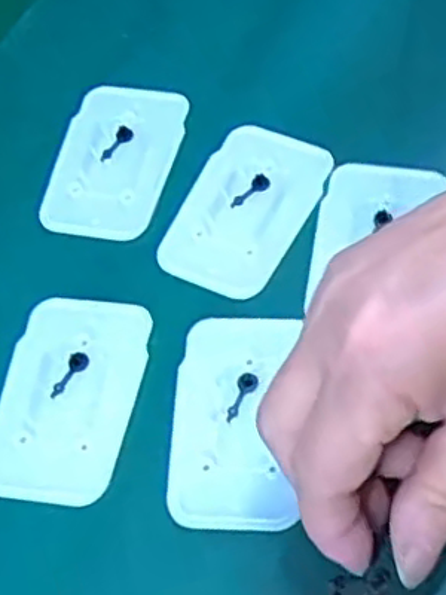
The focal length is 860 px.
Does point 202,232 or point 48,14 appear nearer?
point 202,232

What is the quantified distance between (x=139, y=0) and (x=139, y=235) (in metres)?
0.127

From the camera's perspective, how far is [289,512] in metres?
0.262

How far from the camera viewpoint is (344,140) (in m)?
0.325

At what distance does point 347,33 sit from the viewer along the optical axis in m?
0.359

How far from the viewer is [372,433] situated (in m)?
0.202

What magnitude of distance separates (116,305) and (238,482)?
3.10 inches

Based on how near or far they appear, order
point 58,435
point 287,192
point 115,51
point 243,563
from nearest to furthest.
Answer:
point 243,563
point 58,435
point 287,192
point 115,51

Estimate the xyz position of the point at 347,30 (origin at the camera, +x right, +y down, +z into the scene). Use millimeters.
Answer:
(53, -114, 360)

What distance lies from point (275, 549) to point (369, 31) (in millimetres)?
216

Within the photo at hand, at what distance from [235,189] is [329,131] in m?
0.044

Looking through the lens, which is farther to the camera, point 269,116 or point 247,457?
point 269,116

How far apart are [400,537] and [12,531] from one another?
122 millimetres

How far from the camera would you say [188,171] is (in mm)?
329

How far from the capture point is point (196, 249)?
0.313 meters

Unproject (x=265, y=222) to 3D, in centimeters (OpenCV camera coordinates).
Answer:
(1.6, -2.8, 31.5)

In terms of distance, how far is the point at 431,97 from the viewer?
1.084 feet

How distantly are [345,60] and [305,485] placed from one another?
0.199m

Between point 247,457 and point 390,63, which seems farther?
point 390,63

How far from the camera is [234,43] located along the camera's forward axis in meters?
0.361

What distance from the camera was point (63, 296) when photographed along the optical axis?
0.312 m

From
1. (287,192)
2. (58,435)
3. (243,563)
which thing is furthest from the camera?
(287,192)

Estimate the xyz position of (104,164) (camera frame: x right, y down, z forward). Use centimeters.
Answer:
(-4.5, -5.2, 33.9)
